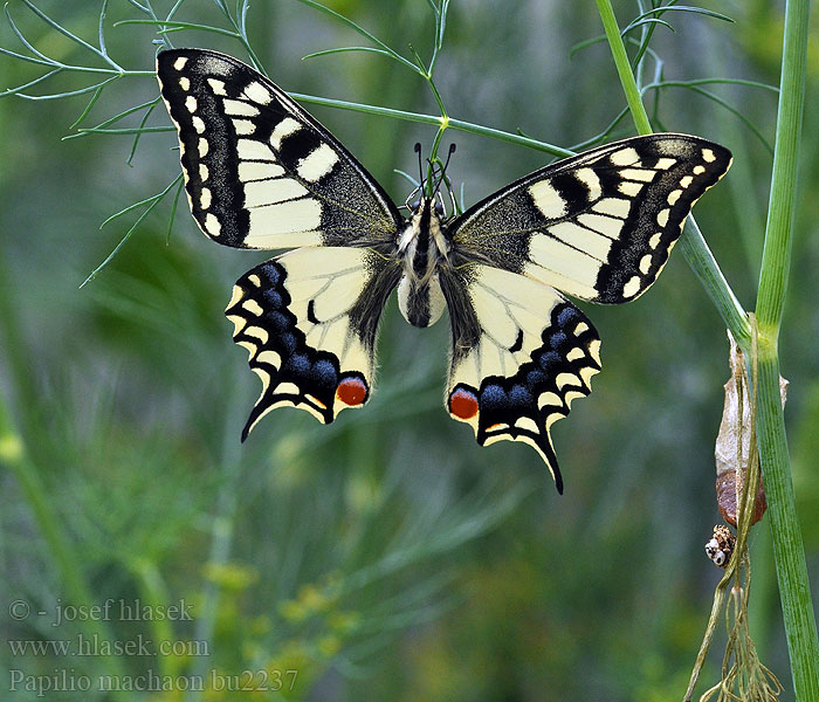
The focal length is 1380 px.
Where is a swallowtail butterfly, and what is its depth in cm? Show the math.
Position in the image: (419, 255)
Endpoints: (190, 199), (634, 297)
Span in pixels = √((634 − 190)² + (297 − 199)²) = 455 px
True span ≈ 5.6 cm
Distance = focal length × true span / span in pixels = 1380 × 5.6 / 455 = 17.0 cm
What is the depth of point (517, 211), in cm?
16.7
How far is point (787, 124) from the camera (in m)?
0.13
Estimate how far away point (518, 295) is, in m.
0.17
